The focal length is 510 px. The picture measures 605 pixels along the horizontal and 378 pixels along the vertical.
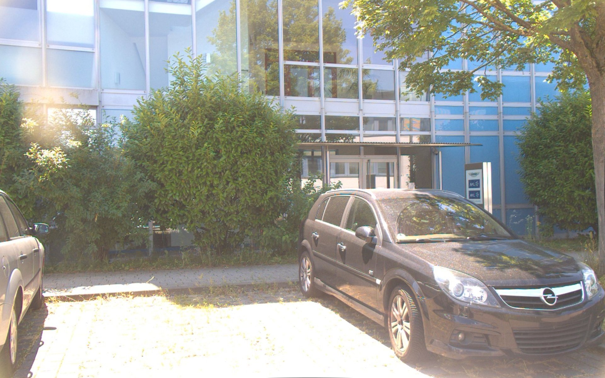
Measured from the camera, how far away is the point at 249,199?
975cm

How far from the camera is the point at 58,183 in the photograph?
843 cm

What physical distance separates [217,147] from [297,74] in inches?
582

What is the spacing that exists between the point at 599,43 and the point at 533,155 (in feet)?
22.3

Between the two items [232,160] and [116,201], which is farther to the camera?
[232,160]

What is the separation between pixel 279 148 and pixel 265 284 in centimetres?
347

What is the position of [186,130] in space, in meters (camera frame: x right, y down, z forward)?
(-2.22, -0.97, 9.32)

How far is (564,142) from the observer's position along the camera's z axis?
41.9 feet

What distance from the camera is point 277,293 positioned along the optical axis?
24.5ft

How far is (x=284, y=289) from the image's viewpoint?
7669 mm

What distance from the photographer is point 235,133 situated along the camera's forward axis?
376 inches

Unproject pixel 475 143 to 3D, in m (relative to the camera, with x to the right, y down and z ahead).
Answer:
(4.71, -1.13, 14.28)

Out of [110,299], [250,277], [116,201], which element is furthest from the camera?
[116,201]

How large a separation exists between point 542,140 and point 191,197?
9.60m

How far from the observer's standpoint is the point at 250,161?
9.67 m

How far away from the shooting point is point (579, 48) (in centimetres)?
748

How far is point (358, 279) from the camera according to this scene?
5487 millimetres

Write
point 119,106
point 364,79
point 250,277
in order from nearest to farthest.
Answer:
point 250,277
point 119,106
point 364,79

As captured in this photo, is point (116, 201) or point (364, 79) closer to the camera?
point (116, 201)

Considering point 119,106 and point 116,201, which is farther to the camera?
point 119,106

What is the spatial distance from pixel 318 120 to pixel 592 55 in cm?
887

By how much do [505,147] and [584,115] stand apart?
3.39 metres

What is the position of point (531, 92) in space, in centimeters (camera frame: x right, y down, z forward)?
(732, -291, 1664)
